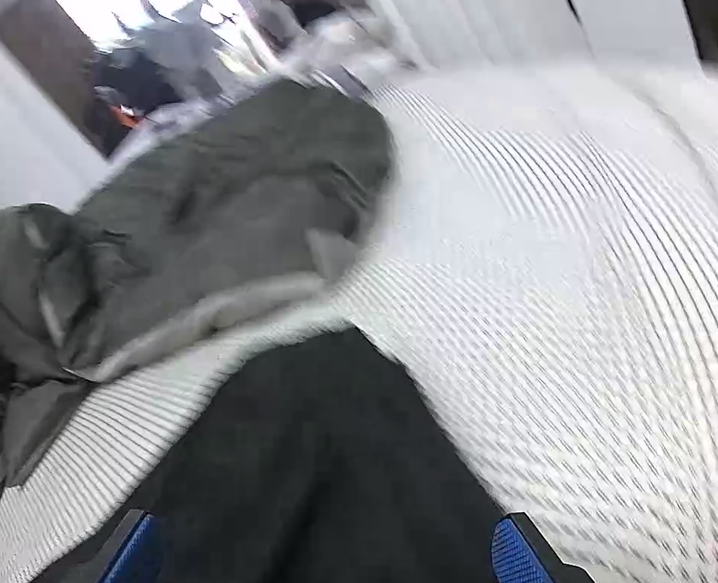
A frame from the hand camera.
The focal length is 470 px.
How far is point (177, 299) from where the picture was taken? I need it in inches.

17.2 in

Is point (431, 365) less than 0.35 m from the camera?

yep

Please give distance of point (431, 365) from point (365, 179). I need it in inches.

10.0 in

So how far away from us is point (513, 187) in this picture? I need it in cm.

34.8 cm

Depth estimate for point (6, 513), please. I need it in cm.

43.3 cm

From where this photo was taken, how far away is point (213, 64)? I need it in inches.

112.9 in

